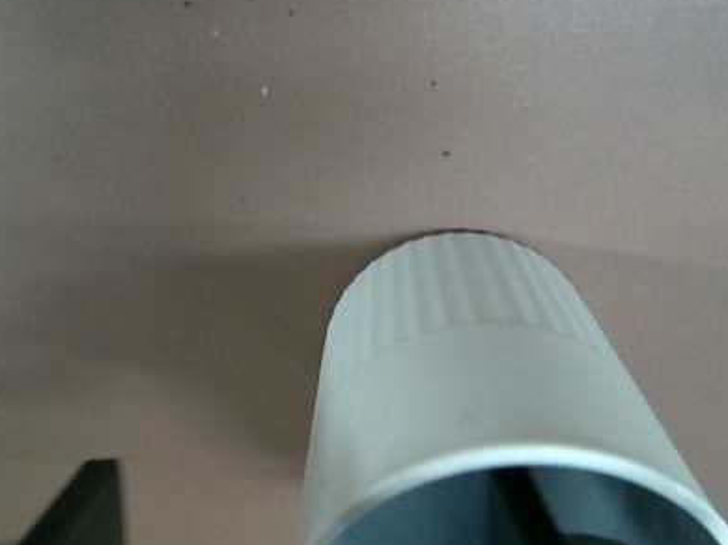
What is the fingertip distance to the grey cup near 480,415?
a) 6.3 cm
b) 15.6 cm
c) 24.6 cm
d) 10.0 cm
-> a
